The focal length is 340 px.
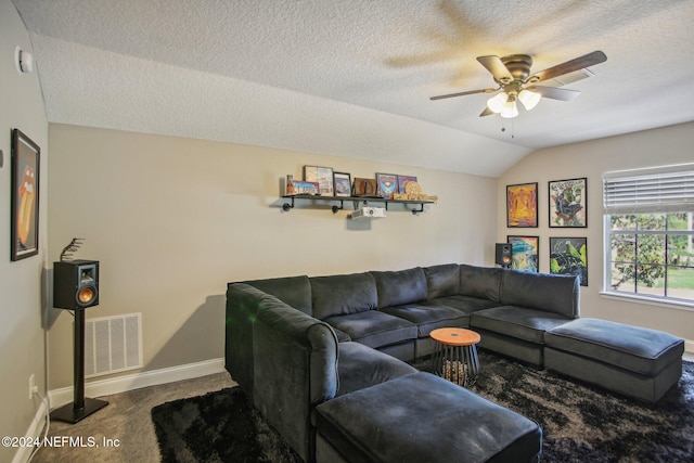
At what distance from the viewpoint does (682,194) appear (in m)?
4.00

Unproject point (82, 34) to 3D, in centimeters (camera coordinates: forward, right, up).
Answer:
(208, -161, 120)

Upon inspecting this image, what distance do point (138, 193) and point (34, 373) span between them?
1.49 meters

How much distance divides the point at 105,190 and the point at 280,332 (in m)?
2.05

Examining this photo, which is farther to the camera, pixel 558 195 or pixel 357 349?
pixel 558 195

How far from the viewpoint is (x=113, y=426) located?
7.81ft

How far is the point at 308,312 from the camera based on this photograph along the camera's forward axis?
133 inches

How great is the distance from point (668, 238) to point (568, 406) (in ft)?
9.66

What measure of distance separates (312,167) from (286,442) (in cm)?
272

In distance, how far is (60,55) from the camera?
2.25 metres

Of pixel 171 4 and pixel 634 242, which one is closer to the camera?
pixel 171 4

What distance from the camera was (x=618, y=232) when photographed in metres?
4.52

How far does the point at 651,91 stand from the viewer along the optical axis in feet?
9.96

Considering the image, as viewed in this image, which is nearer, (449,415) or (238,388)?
(449,415)

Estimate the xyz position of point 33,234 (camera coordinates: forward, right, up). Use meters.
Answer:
(2.19, -2.01, -0.02)

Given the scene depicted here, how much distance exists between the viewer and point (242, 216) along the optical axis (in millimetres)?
3486

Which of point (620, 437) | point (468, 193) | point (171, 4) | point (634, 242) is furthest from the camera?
point (468, 193)

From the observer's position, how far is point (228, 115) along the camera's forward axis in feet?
10.2

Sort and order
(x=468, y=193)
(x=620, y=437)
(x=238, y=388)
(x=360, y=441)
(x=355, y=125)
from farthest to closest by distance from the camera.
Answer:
(x=468, y=193) → (x=355, y=125) → (x=238, y=388) → (x=620, y=437) → (x=360, y=441)

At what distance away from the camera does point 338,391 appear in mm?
2047

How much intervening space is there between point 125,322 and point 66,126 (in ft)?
5.46

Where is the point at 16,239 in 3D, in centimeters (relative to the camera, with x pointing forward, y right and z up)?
(187, -181, -4)

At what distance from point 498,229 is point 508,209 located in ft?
1.21
